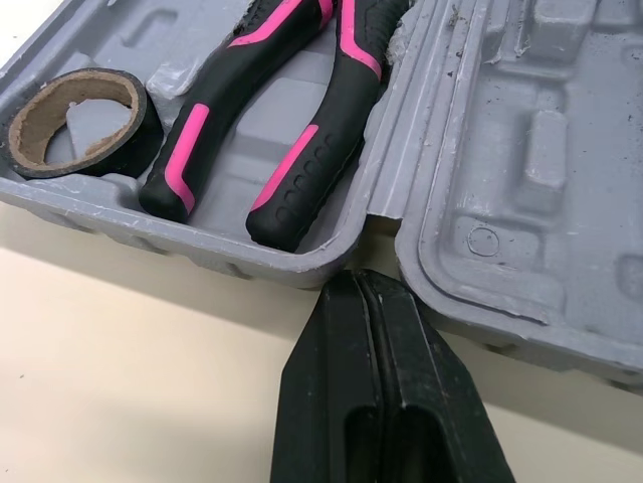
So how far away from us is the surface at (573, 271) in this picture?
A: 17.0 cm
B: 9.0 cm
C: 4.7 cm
B
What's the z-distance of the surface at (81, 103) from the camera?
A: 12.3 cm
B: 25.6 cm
A
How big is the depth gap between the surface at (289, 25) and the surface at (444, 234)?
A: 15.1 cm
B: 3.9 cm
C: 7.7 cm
B
